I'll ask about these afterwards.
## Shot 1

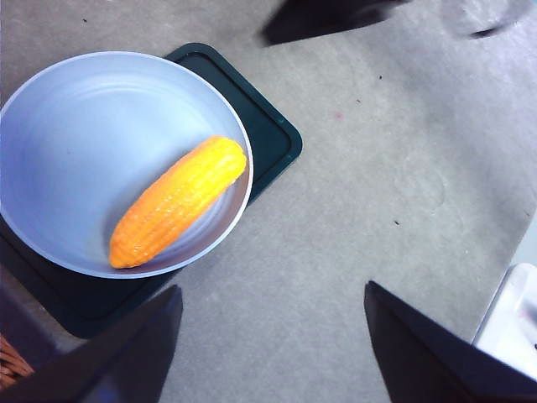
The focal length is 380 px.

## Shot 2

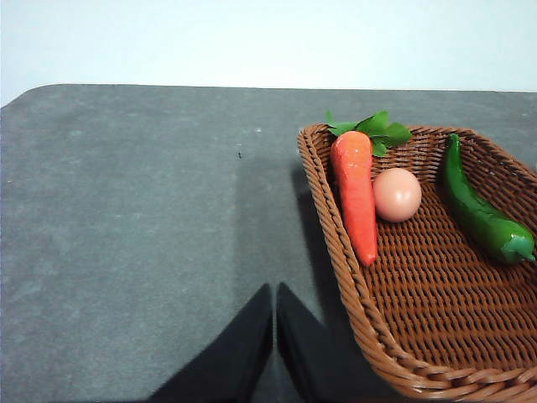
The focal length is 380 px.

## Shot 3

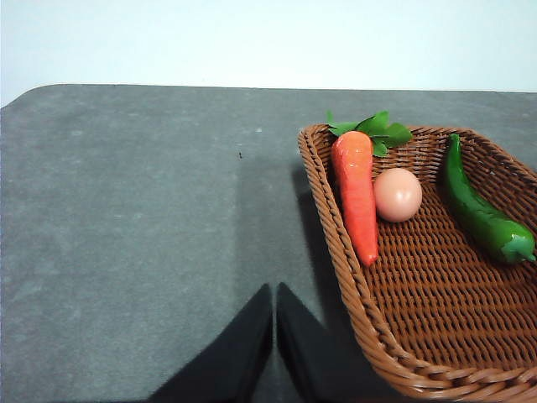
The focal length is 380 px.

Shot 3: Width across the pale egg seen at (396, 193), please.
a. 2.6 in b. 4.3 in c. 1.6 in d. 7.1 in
c.
